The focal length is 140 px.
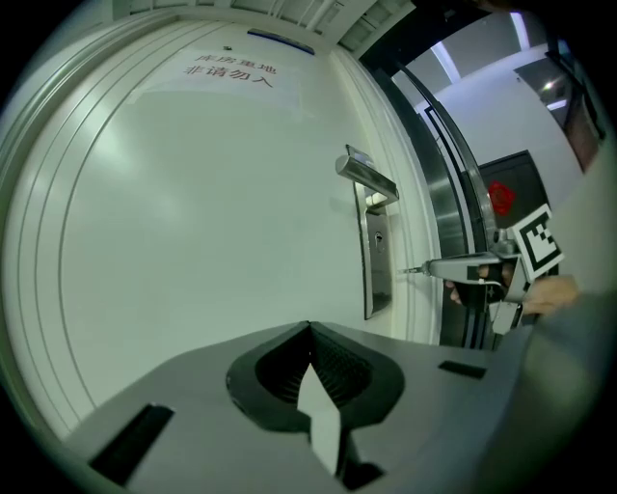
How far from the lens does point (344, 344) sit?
6.8 cm

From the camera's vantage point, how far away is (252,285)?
0.149 metres

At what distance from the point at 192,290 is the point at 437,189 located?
2.311 ft

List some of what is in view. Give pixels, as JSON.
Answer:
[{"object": "key", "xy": [416, 270]}]

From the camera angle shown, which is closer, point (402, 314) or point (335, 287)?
point (335, 287)

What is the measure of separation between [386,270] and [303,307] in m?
0.173

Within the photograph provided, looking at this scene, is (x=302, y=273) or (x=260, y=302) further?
(x=302, y=273)

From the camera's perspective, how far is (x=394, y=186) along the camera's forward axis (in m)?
0.193

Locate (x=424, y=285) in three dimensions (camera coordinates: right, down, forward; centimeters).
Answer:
(24.6, 8.1, 26.0)

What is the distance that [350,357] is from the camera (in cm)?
6.1

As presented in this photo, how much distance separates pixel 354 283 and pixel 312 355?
14.1 cm

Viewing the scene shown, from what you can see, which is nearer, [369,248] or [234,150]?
[234,150]

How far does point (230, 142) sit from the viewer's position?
155 mm

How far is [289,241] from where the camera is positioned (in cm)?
17.7

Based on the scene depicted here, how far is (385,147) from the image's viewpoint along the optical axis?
0.293m

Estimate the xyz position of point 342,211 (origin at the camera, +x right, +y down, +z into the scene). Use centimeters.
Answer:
(5.2, -5.8, 22.7)

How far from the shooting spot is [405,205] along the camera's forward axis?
275 millimetres

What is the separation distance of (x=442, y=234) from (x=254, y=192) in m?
0.579
